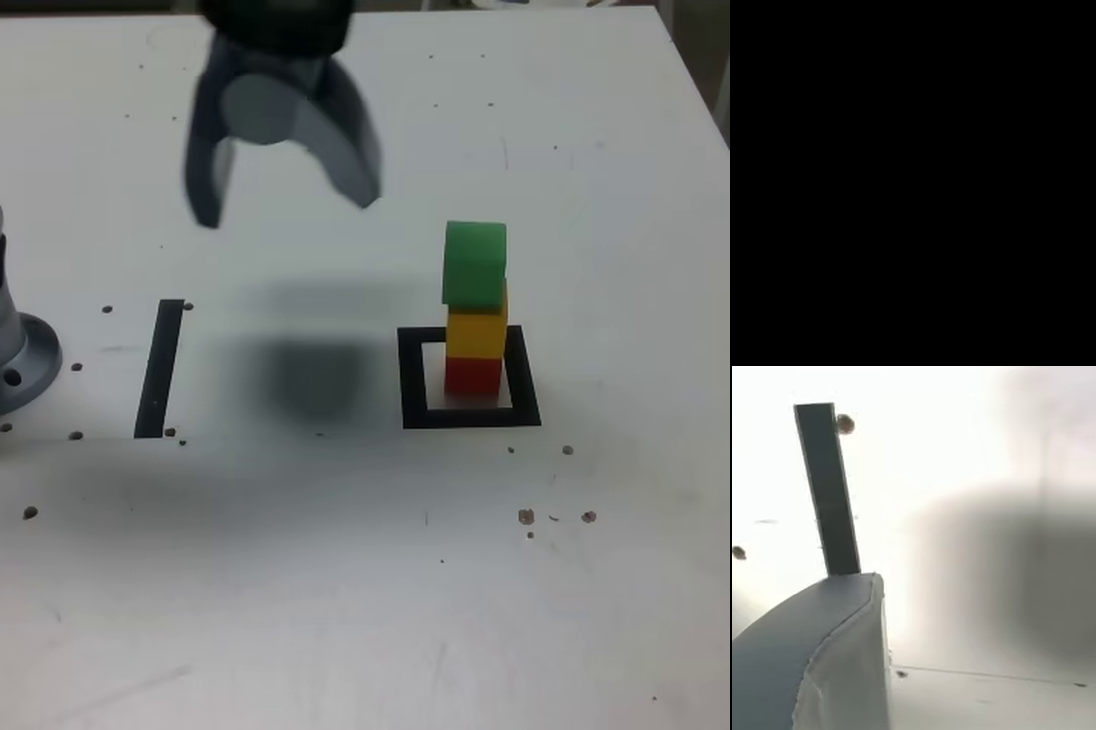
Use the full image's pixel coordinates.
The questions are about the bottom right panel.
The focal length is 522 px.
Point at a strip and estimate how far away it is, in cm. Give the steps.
Position in the image: (827, 487)
Endpoints: (811, 492), (847, 485)
Span in the image = sqrt((847 - 811)**2 + (492 - 485)**2) = 37 px
True span ~ 1.9 cm
Depth = focal length * true span / span in the image = 522 * 1.9 / 37 = 26.8 cm
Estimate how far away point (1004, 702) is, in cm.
30.5
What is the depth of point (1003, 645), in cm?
28.2
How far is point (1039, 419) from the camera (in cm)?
21.2
